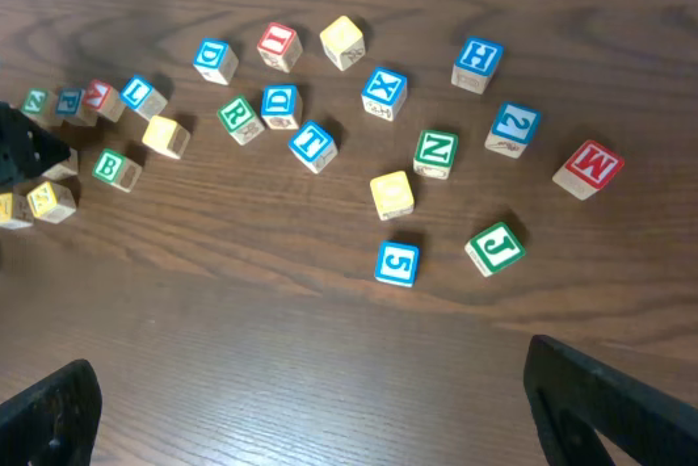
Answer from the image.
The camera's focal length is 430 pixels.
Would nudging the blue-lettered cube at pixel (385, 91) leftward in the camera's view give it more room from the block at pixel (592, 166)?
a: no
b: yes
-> b: yes
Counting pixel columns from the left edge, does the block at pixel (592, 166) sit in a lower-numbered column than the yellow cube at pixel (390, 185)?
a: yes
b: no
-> b: no
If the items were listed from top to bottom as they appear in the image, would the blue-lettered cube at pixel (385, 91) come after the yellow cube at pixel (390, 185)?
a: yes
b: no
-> b: no
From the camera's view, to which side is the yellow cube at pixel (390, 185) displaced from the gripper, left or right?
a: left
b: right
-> b: right
